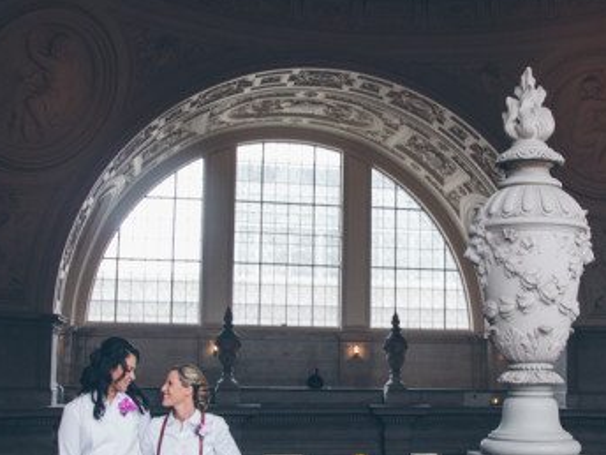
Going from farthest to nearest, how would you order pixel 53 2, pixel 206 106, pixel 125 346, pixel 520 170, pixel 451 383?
pixel 451 383 > pixel 206 106 > pixel 53 2 > pixel 520 170 > pixel 125 346

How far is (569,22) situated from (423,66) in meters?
2.84

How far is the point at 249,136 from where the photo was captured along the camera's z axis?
24.2 meters

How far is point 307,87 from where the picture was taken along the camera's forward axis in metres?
20.4

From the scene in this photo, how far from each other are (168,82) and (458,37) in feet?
18.2

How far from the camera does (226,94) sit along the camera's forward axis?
19.6m

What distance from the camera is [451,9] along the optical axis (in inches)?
735

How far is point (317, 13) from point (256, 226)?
24.1 ft

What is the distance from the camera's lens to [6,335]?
628 inches

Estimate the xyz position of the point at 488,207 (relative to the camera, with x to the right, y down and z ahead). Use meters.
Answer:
(1.31, -0.14, 6.87)

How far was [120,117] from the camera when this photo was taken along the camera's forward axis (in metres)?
17.4

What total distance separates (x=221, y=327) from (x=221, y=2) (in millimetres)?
8537

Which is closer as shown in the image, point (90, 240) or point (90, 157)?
point (90, 157)

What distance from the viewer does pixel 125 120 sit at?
17.5 meters

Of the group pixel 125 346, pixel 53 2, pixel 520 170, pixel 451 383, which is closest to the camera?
pixel 125 346

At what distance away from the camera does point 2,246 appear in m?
16.2

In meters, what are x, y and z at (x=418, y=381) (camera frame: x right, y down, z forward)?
(2.86, 3.81, 24.04)

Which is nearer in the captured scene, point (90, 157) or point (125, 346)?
point (125, 346)

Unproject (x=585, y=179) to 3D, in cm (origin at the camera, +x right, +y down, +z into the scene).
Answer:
(528, -91, 1803)

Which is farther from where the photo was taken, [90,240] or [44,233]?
[90,240]

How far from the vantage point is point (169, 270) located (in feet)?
79.1

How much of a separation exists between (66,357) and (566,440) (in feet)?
57.9

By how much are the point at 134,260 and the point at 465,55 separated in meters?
9.79
